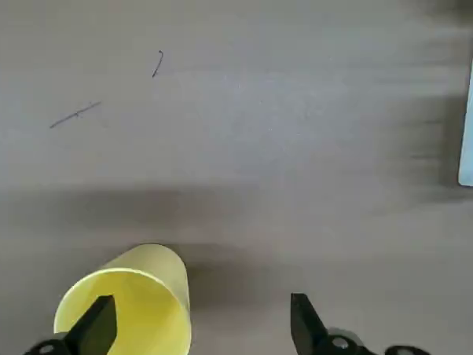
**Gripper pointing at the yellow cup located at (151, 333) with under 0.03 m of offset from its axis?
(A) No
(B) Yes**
A

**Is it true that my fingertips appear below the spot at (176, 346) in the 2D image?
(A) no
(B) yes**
A

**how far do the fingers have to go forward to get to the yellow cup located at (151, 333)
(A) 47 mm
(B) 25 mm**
A

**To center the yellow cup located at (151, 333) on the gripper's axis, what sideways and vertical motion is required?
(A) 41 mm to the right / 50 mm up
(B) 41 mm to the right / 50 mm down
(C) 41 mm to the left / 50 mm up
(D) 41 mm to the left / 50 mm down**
D

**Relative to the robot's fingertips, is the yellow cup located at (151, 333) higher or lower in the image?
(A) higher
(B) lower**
B

